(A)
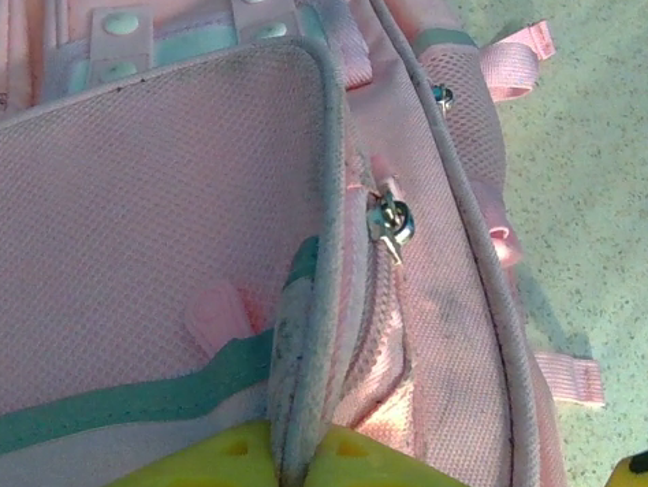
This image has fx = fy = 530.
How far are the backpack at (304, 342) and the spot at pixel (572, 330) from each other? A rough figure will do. 29 centimeters.
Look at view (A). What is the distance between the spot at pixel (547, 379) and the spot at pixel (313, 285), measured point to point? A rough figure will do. 26 centimeters.
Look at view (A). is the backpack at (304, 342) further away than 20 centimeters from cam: Nope.
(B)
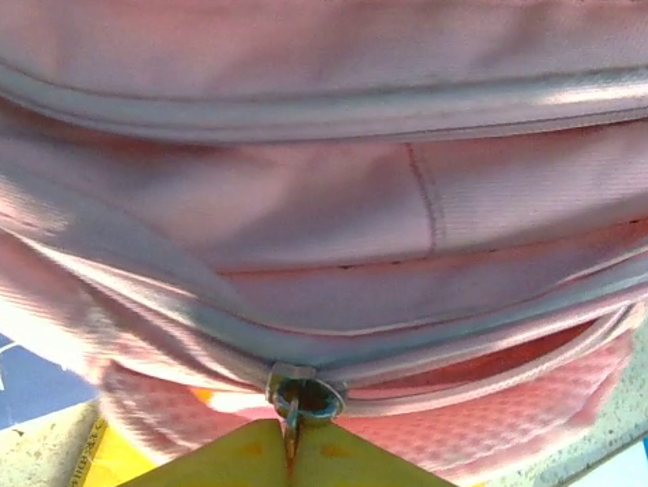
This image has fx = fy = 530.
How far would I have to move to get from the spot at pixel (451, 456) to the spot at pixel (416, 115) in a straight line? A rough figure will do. 8 centimeters.
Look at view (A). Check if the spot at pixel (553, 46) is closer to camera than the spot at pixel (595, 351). Nope.
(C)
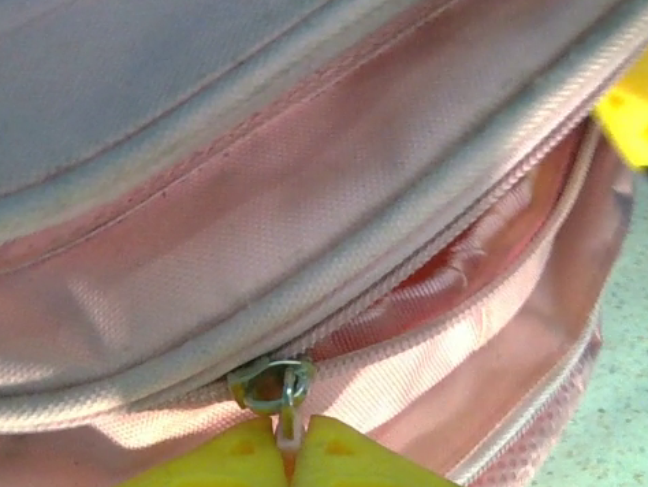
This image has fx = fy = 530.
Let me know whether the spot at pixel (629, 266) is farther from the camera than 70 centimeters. Nope.
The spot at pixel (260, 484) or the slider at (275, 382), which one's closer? The spot at pixel (260, 484).
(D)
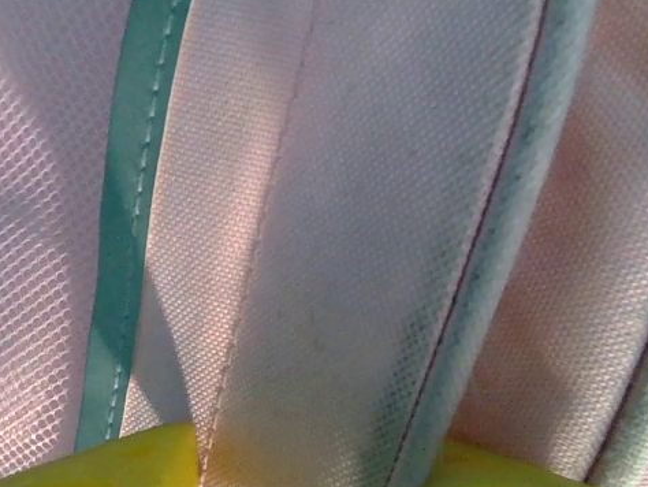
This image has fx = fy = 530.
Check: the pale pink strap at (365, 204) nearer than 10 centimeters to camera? Yep.
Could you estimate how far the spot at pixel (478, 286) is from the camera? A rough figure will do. 7 centimeters.
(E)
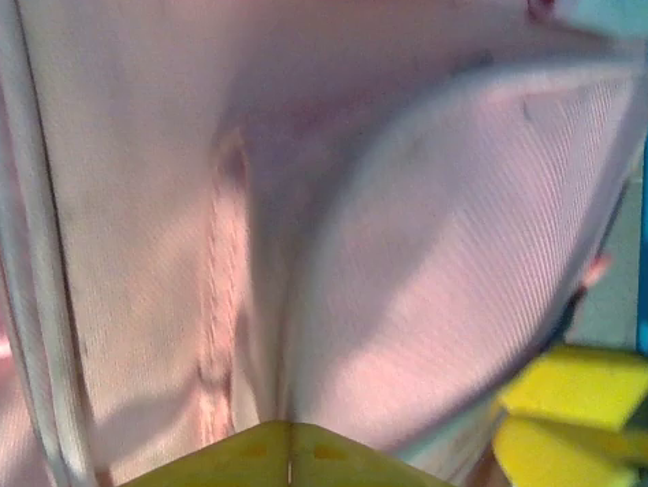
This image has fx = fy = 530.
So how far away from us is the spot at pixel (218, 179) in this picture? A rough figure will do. 18 centimeters.
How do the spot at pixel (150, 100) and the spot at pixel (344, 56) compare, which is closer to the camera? The spot at pixel (150, 100).
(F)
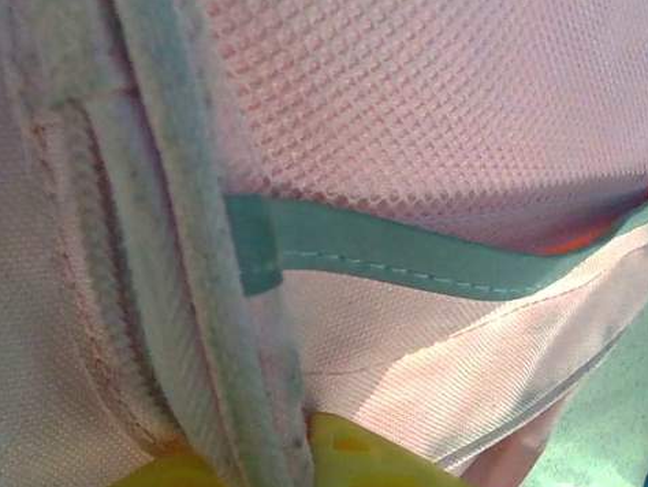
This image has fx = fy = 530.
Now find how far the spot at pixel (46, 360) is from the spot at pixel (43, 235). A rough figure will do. 2 centimeters.
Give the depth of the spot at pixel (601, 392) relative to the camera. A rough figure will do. 43 centimeters.
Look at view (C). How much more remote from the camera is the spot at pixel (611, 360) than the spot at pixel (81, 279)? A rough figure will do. 18 centimeters.
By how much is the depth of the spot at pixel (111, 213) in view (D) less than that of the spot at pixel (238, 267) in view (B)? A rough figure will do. 2 centimeters.
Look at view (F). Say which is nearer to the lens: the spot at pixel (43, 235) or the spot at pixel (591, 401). The spot at pixel (43, 235).
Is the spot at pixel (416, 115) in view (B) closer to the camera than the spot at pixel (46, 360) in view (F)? Nope.
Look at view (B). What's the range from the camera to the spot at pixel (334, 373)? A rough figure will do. 10 centimeters.
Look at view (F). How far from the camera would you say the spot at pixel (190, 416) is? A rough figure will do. 7 centimeters.
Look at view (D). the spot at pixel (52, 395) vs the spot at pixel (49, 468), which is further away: The spot at pixel (52, 395).
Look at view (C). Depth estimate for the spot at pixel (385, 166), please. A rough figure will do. 9 centimeters.
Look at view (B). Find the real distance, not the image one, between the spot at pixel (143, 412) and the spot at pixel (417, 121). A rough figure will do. 9 centimeters.
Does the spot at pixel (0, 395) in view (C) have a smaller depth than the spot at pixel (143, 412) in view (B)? Yep.
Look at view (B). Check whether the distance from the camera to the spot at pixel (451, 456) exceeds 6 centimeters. Yep.
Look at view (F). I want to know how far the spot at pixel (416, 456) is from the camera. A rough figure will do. 8 centimeters.
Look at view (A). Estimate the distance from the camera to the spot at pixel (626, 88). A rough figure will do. 42 centimeters.
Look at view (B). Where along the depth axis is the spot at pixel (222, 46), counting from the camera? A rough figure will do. 11 centimeters.
